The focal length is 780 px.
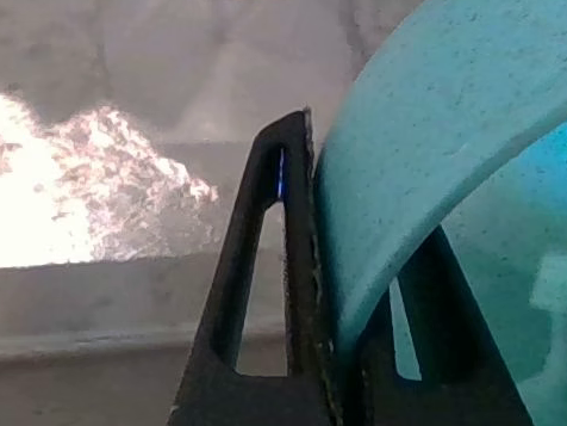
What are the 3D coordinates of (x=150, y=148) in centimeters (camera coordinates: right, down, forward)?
(-7.4, -3.5, 42.3)

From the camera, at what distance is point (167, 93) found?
0.422 m

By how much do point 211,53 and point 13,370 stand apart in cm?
20.0

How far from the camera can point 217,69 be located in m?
0.430

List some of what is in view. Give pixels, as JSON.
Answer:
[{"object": "bowl", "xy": [552, 48]}]

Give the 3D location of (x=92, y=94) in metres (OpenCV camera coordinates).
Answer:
(-0.103, -0.063, 0.408)

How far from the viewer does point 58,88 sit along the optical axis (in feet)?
1.316

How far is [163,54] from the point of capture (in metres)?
0.420

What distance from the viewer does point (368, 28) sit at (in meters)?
0.459

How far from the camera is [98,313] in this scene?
42.2 centimetres

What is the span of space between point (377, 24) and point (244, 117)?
3.91 inches

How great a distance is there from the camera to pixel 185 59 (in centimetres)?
42.4

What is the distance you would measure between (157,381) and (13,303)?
8.8 cm

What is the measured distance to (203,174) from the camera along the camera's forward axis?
43.5 centimetres

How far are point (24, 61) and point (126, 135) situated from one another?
6.6cm
